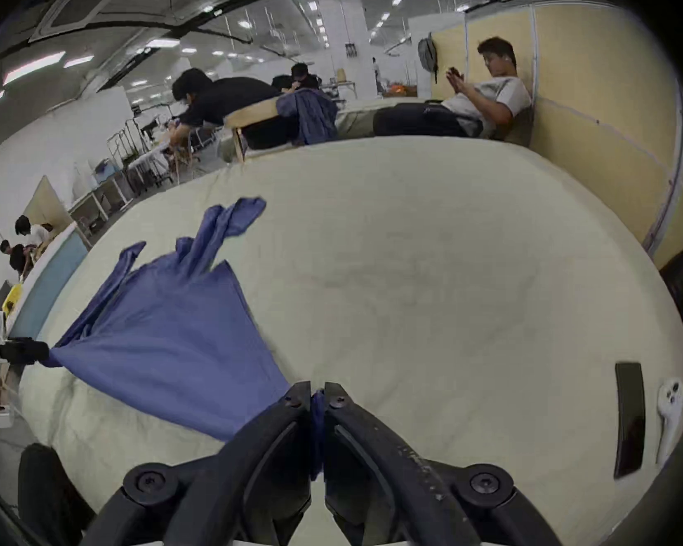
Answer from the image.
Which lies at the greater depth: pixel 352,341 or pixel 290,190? It would be pixel 290,190.
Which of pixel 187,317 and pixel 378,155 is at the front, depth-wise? Pixel 187,317 is closer to the camera.
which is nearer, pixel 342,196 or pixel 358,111 Pixel 342,196 is nearer.
